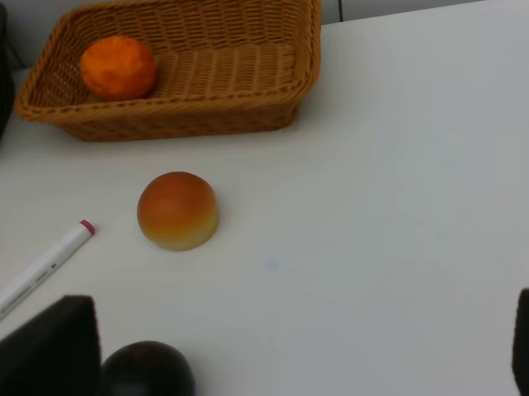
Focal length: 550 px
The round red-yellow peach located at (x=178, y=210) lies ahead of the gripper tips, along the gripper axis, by 29.5 centimeters.
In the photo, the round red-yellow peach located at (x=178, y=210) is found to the left of the gripper.
